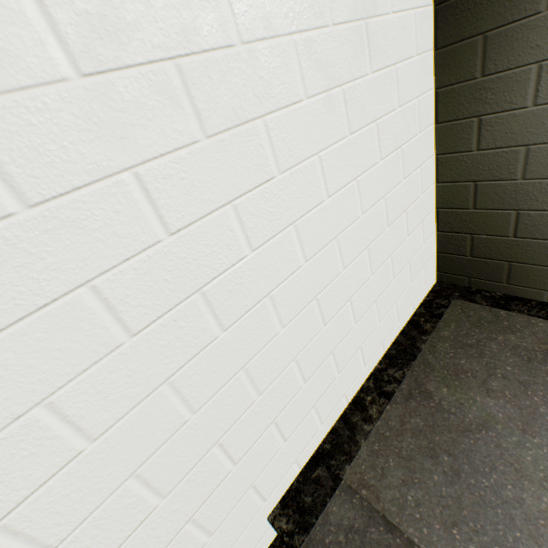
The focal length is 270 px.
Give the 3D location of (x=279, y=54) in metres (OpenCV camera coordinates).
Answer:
(0.02, -0.62, 0.78)

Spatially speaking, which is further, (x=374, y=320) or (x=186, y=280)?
(x=374, y=320)

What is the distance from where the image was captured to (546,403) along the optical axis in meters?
1.21

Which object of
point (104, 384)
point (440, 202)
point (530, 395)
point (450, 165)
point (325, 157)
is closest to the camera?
point (104, 384)

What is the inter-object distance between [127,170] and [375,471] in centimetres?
146

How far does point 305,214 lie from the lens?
0.98m

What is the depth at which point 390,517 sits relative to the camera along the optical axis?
1068 millimetres

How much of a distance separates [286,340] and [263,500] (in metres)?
0.71

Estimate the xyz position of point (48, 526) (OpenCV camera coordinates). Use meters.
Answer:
(-0.51, 0.57, 0.62)

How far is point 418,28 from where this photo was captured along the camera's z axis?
122 centimetres

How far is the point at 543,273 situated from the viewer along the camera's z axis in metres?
1.56

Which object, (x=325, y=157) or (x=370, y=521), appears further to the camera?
(x=370, y=521)

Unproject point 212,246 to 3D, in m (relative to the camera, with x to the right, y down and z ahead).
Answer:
(-0.17, -0.08, 0.76)

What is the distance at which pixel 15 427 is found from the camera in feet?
1.79

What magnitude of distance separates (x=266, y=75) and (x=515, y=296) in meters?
1.95

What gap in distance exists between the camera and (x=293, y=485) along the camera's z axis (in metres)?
1.26

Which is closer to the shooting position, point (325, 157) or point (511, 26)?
point (325, 157)

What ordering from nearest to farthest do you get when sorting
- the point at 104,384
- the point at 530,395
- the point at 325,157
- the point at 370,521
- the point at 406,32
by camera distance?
1. the point at 104,384
2. the point at 325,157
3. the point at 370,521
4. the point at 406,32
5. the point at 530,395

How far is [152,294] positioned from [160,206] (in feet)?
0.70

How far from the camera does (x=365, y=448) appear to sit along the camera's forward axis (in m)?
1.29

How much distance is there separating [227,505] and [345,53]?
1671 mm

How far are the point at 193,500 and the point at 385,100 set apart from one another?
1674 millimetres

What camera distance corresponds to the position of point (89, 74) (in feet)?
1.69
